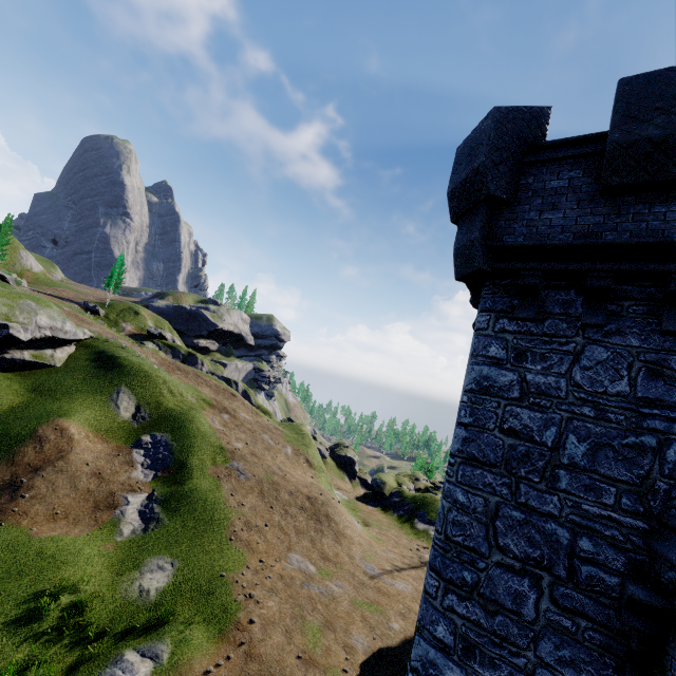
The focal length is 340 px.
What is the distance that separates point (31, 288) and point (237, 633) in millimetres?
60647

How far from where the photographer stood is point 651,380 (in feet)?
16.8

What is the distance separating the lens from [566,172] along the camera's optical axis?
603cm

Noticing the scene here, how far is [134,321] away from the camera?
5959 cm

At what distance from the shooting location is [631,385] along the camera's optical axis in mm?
5242

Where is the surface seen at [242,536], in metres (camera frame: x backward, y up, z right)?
(-21.30, -12.48, -6.02)

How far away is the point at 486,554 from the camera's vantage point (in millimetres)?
5699

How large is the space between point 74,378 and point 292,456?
21.6 metres

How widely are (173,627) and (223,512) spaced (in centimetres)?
822

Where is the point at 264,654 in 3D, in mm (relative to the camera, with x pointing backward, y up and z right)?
(-13633, -12759, -2961)

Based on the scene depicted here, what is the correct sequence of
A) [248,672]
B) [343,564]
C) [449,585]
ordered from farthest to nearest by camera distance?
[343,564]
[248,672]
[449,585]

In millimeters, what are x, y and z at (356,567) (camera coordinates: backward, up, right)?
(-22062, -14996, 1207)

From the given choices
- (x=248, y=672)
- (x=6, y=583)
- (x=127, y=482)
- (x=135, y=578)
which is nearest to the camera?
(x=248, y=672)

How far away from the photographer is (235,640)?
46.4 ft

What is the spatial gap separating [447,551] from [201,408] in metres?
35.5

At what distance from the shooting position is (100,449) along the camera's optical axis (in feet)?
85.2

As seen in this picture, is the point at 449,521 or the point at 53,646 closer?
the point at 449,521

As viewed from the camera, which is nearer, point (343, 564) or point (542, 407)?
point (542, 407)

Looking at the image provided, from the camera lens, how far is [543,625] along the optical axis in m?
5.11

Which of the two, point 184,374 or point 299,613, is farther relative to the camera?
point 184,374

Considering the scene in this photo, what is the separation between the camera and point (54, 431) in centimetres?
2475

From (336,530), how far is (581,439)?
24.0m

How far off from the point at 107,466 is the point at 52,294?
149 feet
